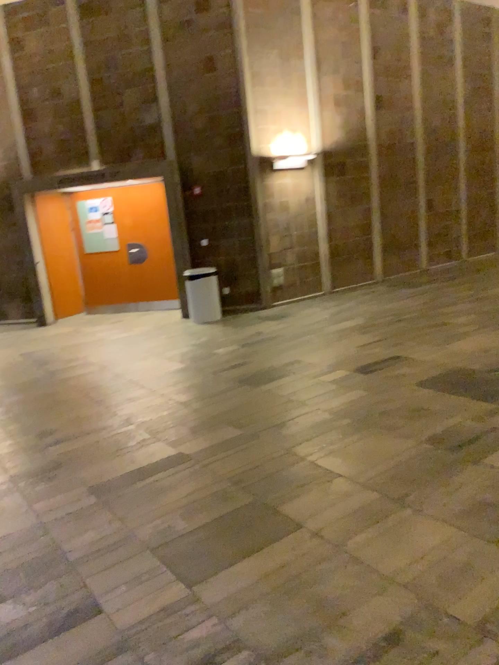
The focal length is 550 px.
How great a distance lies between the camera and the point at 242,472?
304 cm

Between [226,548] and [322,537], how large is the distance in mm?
415

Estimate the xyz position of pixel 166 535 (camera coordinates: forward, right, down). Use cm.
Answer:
(250, -37, 95)

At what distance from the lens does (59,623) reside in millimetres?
2029

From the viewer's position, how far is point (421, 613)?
1.89m

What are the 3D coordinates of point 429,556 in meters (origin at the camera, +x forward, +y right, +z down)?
(2.18, 0.71, 0.91)

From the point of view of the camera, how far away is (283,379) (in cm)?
456

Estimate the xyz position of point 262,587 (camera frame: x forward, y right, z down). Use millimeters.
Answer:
(2102, 54, 997)

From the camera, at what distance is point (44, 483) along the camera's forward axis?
317cm

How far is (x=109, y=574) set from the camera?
2273mm

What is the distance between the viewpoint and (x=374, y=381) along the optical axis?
4270 millimetres

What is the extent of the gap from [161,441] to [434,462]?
1.69 meters

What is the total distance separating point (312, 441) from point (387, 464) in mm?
536

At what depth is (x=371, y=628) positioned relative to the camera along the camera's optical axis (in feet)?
6.05

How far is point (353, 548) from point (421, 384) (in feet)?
6.76

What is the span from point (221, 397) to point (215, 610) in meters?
2.35

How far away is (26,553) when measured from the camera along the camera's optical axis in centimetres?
250
